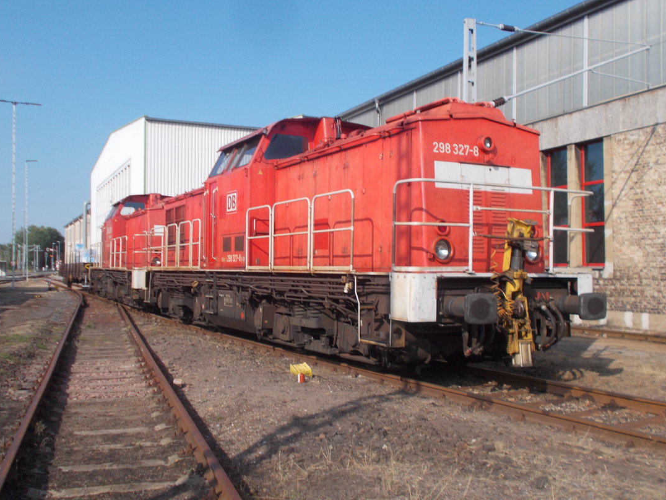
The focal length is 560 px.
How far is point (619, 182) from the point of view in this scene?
1445 cm

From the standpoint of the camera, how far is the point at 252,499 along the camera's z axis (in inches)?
142

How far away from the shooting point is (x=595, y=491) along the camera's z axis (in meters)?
3.79

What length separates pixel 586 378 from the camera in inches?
299

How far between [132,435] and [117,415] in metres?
0.79

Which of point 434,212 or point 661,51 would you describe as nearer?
point 434,212

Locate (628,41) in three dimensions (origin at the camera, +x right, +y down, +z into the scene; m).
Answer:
(7.92, -5.59, 15.28)

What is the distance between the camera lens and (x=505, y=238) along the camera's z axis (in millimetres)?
5859

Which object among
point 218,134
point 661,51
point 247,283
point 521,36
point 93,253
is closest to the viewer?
point 247,283

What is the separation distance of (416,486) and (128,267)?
15.7m

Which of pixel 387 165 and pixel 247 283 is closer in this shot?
pixel 387 165

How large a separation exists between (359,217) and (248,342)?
4094 mm

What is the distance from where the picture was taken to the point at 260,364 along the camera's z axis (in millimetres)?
8379

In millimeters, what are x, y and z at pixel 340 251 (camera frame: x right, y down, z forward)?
(94, 17, 7515)

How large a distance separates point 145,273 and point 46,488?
11.0 m

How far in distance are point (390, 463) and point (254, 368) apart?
4.12 metres

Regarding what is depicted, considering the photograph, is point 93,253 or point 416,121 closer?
point 416,121

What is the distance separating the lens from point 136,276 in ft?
49.2

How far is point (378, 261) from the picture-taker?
6799mm

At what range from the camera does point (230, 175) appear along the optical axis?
9.91 meters

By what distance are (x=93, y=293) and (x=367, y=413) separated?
2330 cm

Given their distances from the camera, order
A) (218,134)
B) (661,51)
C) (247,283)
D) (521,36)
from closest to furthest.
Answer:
1. (247,283)
2. (661,51)
3. (521,36)
4. (218,134)

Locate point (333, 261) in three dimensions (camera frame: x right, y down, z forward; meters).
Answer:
(0.01, 0.15, 7.58)
